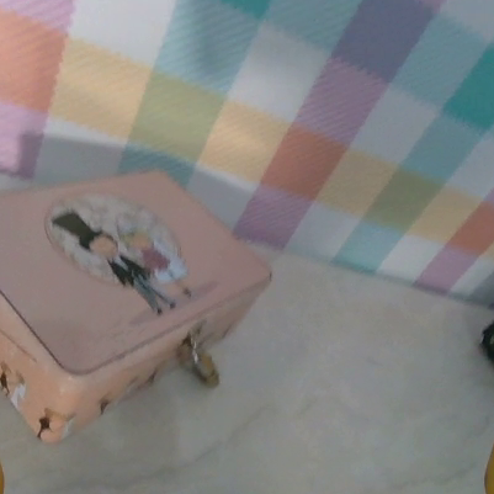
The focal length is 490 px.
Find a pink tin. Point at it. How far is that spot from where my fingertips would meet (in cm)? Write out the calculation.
Where the fingertips would meet: pixel (243, 464), depth ≈ 9.3 cm
Pink tin: pixel (80, 288), depth ≈ 35.0 cm
Forward = object depth − fingertip depth = 35.0 − 9.3 = 25.7 cm
Right of the fingertips ≈ -11.6 cm
Down from the fingertips ≈ -3.0 cm
Straight-line distance = √(forward² + right² + down²) = √(25.7² + (-11.6)² + (-3.0)²) = 28.4 cm
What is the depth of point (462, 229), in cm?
76.6
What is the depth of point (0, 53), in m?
0.47
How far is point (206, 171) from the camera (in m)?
0.60
